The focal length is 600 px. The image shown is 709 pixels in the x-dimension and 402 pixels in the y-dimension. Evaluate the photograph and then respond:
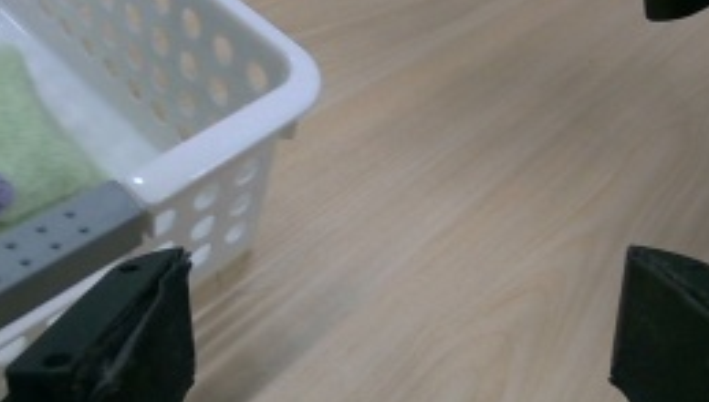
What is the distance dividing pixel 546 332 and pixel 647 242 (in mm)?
84

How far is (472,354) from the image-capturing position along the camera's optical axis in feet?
0.699

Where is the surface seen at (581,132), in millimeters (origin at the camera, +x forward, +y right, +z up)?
(317, 121, 36)

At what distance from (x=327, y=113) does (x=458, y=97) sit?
7.5 cm

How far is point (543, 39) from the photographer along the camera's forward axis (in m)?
0.369

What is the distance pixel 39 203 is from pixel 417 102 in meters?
0.181

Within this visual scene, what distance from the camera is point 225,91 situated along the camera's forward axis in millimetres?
191

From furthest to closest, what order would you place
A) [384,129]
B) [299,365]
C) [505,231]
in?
[384,129] > [505,231] > [299,365]

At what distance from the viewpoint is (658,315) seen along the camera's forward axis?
0.270ft

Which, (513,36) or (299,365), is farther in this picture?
(513,36)

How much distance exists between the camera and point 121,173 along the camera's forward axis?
9.01 inches

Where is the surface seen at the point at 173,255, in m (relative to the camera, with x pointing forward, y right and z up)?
(0.092, -0.028, -0.009)

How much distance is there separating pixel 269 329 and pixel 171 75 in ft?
0.309

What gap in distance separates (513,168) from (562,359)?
9.9cm

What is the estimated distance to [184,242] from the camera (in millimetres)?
173

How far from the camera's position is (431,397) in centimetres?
19.8

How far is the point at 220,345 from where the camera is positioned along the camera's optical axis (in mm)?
193

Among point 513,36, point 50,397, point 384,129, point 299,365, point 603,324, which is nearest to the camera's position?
point 50,397

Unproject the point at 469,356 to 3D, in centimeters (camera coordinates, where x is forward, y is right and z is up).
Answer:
(21.2, 4.2, -5.7)

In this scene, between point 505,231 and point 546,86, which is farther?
point 546,86

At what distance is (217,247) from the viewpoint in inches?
7.67

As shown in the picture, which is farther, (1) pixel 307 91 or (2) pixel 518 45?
(2) pixel 518 45

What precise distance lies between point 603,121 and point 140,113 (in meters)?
0.240
